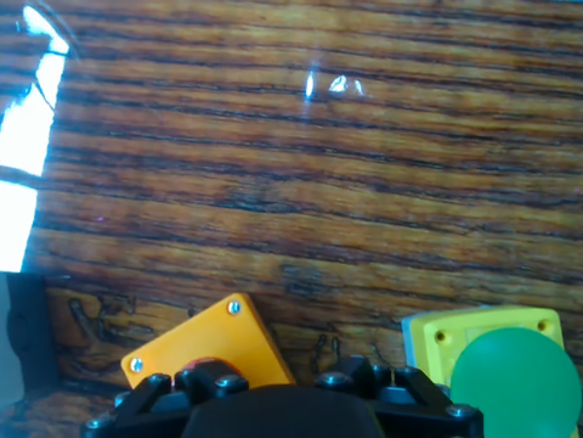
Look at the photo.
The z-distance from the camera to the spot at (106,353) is 13.8 in.
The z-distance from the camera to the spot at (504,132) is 14.3 in.
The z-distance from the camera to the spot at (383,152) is 14.3 in.
